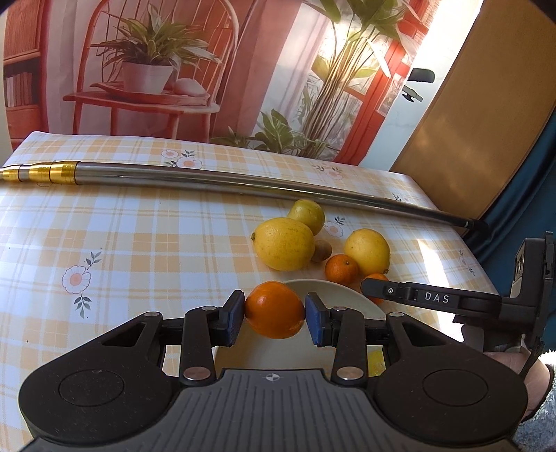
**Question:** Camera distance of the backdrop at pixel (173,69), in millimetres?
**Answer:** Maybe 525 millimetres.

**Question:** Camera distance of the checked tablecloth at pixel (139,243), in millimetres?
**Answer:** Maybe 241 millimetres.

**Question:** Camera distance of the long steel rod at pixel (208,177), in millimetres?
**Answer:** Maybe 310 millimetres.

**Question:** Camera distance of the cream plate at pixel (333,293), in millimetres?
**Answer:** Maybe 253 millimetres.

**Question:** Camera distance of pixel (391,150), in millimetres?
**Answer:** Maybe 974 millimetres.

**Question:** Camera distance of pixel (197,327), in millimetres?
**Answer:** Maybe 87 millimetres.

